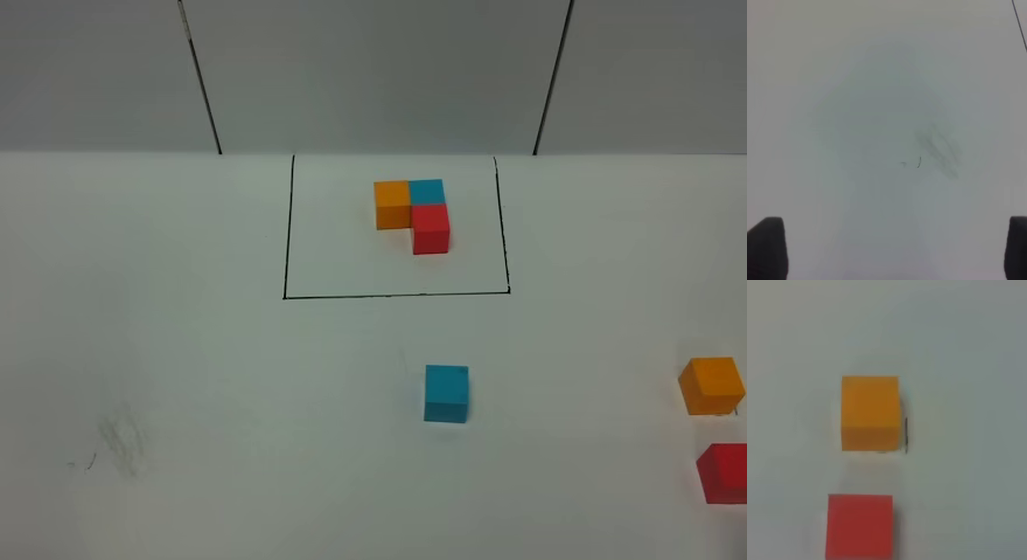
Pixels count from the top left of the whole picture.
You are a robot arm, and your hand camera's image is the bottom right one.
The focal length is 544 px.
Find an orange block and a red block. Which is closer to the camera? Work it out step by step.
Orange block: at (869, 412), depth ≈ 36.3 cm
Red block: at (860, 532), depth ≈ 32.9 cm
Depths: 32.9 < 36.3
Closer: red block
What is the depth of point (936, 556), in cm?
36.1
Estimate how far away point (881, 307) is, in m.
0.451
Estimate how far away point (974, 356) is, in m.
0.435
